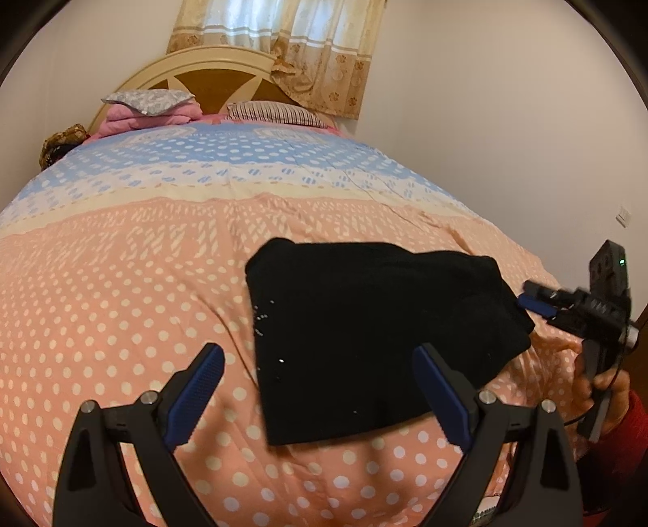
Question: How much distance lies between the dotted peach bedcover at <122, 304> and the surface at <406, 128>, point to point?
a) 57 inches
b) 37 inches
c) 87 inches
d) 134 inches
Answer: c

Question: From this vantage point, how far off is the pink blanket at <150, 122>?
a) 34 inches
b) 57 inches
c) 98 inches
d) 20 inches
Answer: a

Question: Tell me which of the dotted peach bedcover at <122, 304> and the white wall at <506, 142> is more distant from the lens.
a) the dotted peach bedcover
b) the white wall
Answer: b

